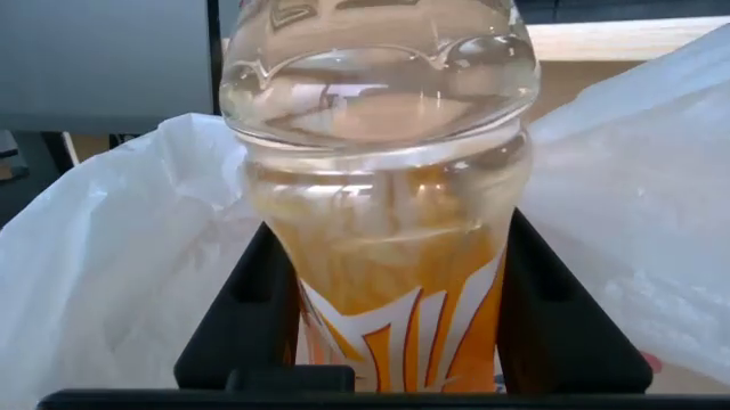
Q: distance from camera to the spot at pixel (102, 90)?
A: 33.3 centimeters
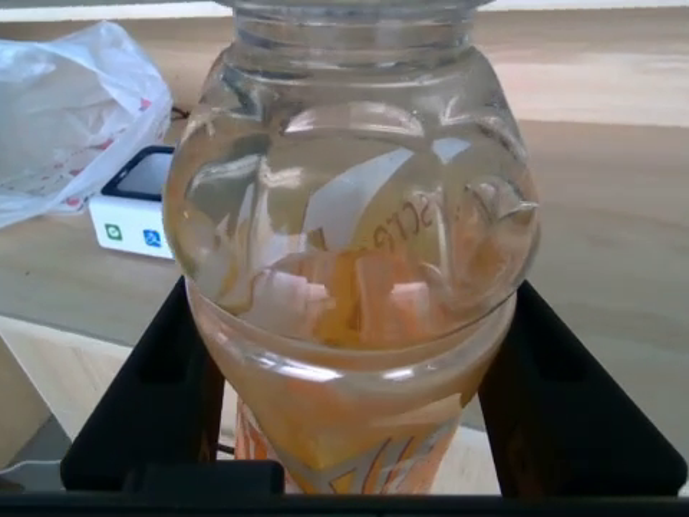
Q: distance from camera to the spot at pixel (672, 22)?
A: 56.0 centimeters
